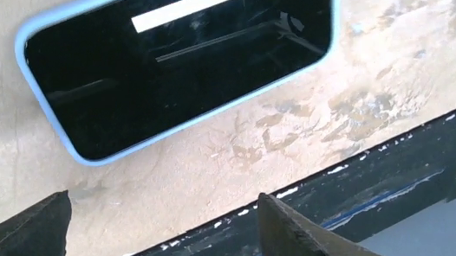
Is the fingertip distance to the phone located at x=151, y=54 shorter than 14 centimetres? Yes
